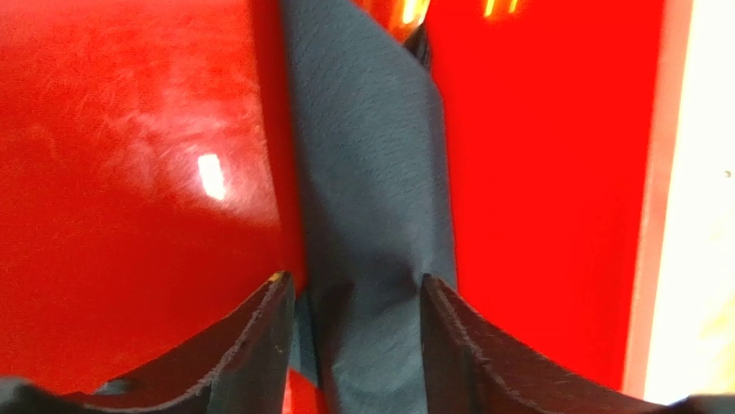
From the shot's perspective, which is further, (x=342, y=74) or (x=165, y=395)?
(x=342, y=74)

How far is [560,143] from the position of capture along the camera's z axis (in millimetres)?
137

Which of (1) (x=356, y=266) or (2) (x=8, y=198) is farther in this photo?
(1) (x=356, y=266)

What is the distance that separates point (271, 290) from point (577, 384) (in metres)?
0.073

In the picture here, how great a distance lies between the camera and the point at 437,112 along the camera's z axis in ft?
0.518

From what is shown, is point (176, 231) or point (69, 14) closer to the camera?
point (69, 14)

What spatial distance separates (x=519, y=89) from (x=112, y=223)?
11.0cm

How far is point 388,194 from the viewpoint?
15.0 cm

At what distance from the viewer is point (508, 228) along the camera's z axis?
6.03 inches

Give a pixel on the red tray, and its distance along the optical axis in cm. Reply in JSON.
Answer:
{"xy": [54, 166], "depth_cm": 11.5}

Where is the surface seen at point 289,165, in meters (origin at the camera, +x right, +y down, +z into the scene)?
(-0.022, -0.012, 0.150)

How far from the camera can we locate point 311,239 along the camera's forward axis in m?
0.152

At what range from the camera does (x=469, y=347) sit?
0.297ft

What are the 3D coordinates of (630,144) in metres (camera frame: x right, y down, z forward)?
(0.061, -0.015, 0.123)

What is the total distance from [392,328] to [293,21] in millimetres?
93

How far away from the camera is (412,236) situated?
15.6 centimetres

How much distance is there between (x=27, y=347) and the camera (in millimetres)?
118

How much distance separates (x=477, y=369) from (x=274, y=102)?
0.092 metres
